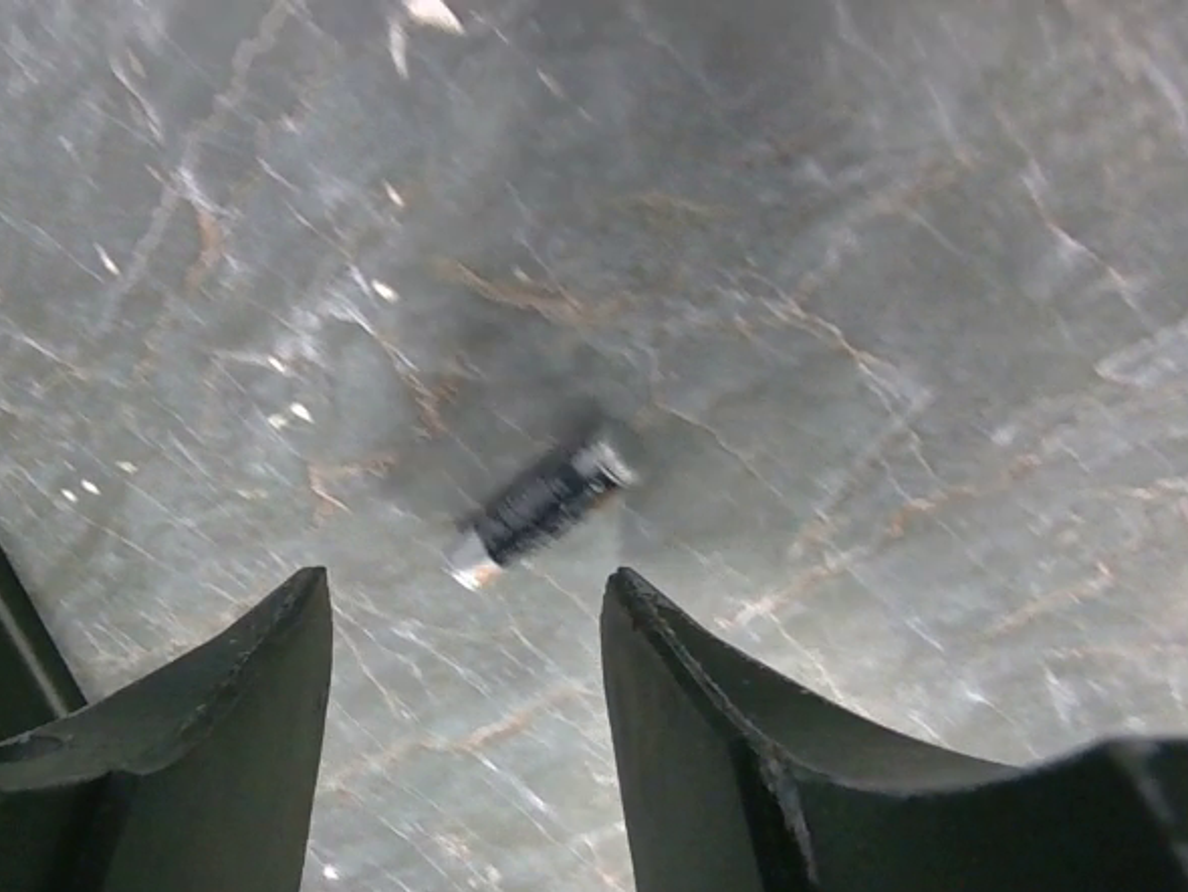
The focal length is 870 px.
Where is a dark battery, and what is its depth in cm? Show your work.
Pixel: (583, 473)
Opposite edges: (521, 477), (561, 533)
Apparent size = √((561 - 521)² + (533 - 477)²) = 69 px
Physical size ≈ 1.3 cm
Depth = focal length · physical size / apparent size = 870 · 1.3 / 69 = 16.4 cm
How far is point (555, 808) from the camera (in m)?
0.20
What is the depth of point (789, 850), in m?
0.06
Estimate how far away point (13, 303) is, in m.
0.17
